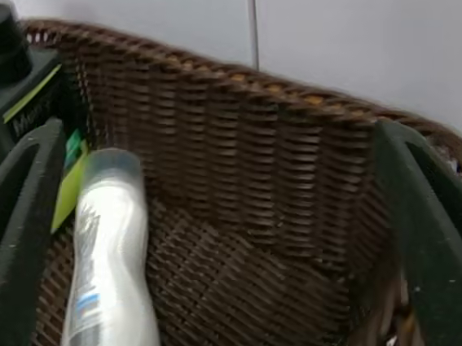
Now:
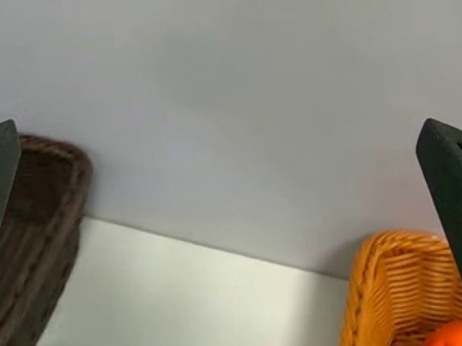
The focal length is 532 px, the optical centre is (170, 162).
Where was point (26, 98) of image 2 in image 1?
[367, 7]
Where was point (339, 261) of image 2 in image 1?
out of view
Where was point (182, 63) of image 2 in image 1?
out of view
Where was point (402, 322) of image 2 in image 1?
out of view
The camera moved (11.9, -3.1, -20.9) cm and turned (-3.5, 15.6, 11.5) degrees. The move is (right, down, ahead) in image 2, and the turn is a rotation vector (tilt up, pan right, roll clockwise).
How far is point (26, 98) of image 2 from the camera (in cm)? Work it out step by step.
Same point in image 1: (367, 7)
Lens distortion: small
Without the rotation = (367, 7) rotated by (3.5, -15.6, -11.5) degrees = (181, -41)
Disparity in x = 181 − 26 = 155 px
Pixels from centre = 181 − 170 = 11 px
Depth = (focal length × move right − pixels from centre × move ahead) / disparity = (532 × 11.9 − 11 × (-20.9)) / 155 = (6330.8 − (-229.9)) / 155 = 6560.7 / 155 = 42.3 cm
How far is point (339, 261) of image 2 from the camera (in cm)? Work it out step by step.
Same point in image 1: out of view, so can't triangulate
Estimated depth ≈ 43.7 cm
